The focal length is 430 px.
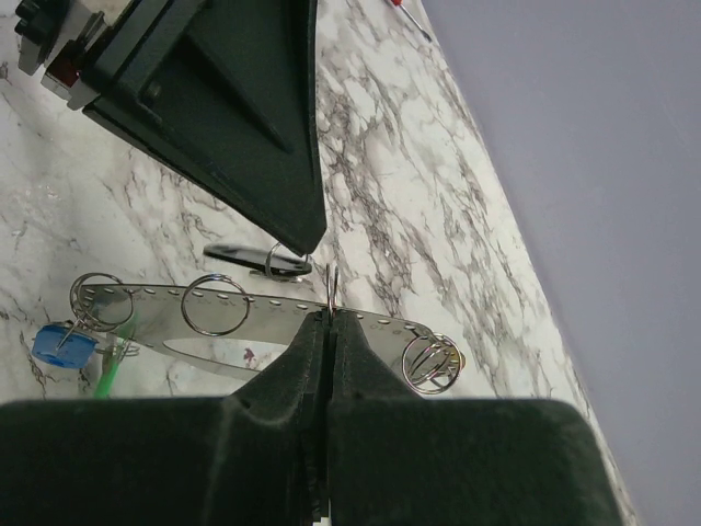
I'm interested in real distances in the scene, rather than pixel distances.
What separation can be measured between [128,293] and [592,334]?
25.63 inches

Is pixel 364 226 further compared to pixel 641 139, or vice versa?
pixel 641 139

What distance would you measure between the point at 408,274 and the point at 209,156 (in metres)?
0.374

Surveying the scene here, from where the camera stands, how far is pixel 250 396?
77 mm

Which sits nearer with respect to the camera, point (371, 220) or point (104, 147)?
point (104, 147)

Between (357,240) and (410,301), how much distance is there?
0.088 m

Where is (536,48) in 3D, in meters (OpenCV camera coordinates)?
(0.267, -0.319, 0.623)

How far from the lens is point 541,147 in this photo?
2.107 feet

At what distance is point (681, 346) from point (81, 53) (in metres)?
0.692

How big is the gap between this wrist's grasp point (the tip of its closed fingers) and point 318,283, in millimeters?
247

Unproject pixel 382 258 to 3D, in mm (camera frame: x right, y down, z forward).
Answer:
(31, -9, 459)

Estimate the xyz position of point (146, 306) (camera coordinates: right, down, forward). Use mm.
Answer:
(-83, 16, 170)

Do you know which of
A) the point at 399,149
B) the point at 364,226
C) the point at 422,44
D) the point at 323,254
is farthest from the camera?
the point at 422,44

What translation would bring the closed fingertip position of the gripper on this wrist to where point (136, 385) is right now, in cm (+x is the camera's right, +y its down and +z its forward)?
(-13.5, 5.8, 12.8)

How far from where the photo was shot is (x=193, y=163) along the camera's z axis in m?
0.112

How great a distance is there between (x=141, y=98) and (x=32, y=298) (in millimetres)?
224

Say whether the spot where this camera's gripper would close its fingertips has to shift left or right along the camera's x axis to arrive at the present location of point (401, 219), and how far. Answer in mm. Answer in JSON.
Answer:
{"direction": "right", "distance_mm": 61}

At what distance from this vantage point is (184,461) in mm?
30

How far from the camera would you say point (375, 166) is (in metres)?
0.501

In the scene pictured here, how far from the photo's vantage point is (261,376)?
89mm

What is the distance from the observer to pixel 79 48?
0.095 meters

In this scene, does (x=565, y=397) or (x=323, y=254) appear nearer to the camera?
(x=323, y=254)

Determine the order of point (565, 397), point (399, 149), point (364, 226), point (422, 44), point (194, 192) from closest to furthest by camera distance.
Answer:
point (194, 192), point (364, 226), point (399, 149), point (565, 397), point (422, 44)

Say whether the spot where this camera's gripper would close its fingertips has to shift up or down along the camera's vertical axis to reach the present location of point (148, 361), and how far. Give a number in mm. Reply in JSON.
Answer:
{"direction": "down", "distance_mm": 44}

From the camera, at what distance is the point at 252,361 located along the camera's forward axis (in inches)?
13.04

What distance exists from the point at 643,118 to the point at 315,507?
0.648 meters

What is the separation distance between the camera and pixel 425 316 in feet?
1.547
